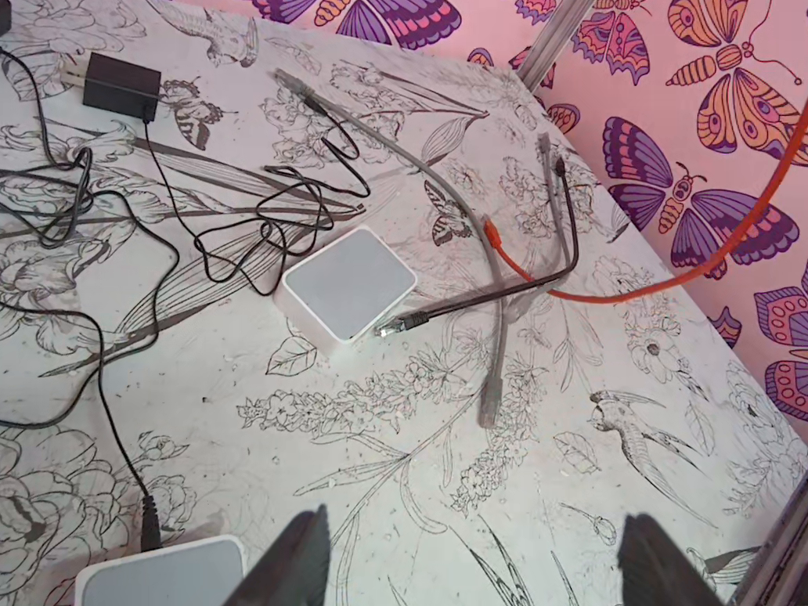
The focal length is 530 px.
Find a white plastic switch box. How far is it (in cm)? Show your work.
Pixel: (339, 290)
Edge pixels: (313, 253), (376, 323)
Span in the image = √((376 − 313)² + (323 − 253)²) = 94 px
Actual span ≈ 7.1 cm
Distance = focal length × actual span ÷ span in the image = 530 × 7.1 ÷ 94 = 40.0 cm
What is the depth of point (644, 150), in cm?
83.6
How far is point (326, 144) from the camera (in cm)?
53.3
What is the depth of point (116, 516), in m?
0.266
